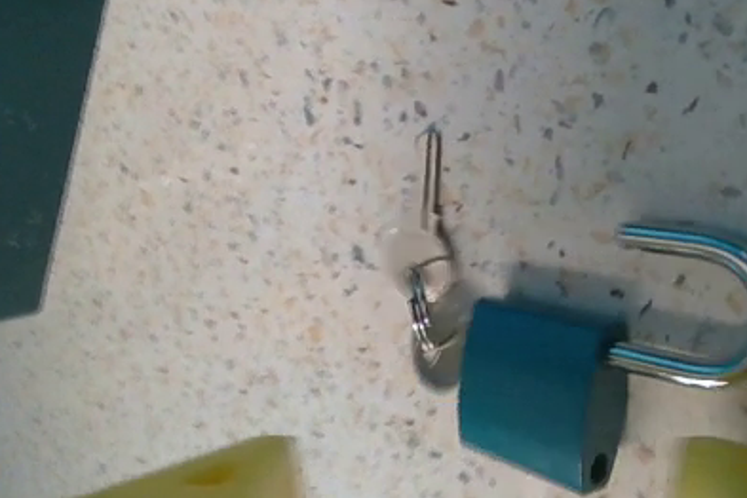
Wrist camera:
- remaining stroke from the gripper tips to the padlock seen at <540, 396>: 16 mm
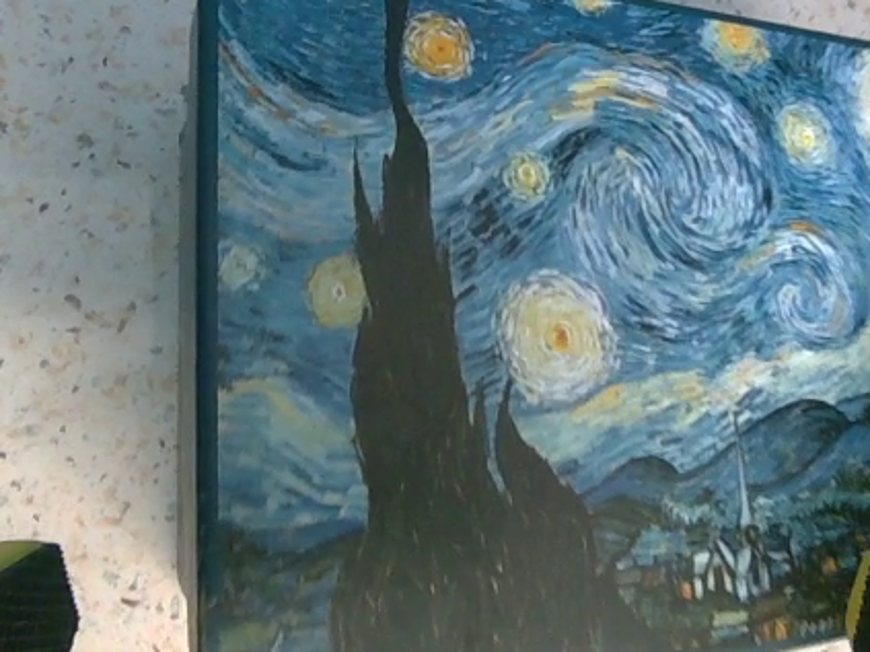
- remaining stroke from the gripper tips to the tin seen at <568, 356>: 54 mm
